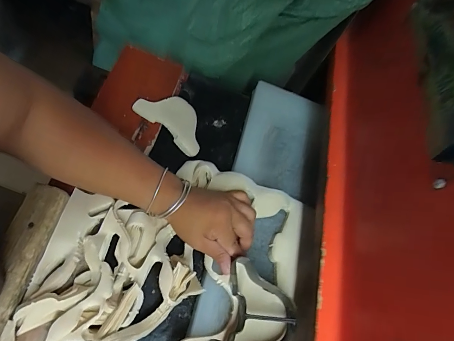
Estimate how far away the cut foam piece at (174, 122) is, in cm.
52.0
